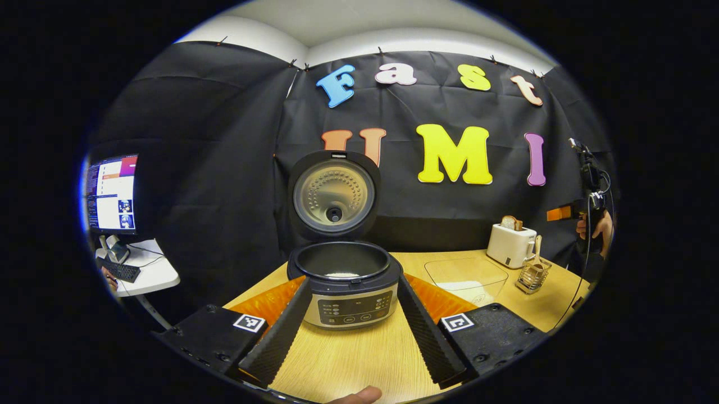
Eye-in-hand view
(1) The surface at <335, 311> is how far from the camera? (Unit: cm) A rough figure will do.
Solution: 22 centimetres
(2) What's the straight distance from the surface at <335, 311> over to the surface at <436, 315>? (Unit: cm) A rough figure will do.
Solution: 20 centimetres
(3) Estimate the camera's range to the surface at <325, 220>. (Unit: cm) A rough figure will do.
Solution: 43 centimetres
(4) Is the surface at <351, 156> less than 51 centimetres from the camera? Write 1 for yes and 0 for no.
Solution: 1
(5) Quick one: the surface at <344, 141> or the surface at <473, 292>, which is farther out from the camera?
Solution: the surface at <344, 141>
(6) the depth at the surface at <436, 315>? (Unit: cm) A rough figure will do.
Solution: 8 centimetres
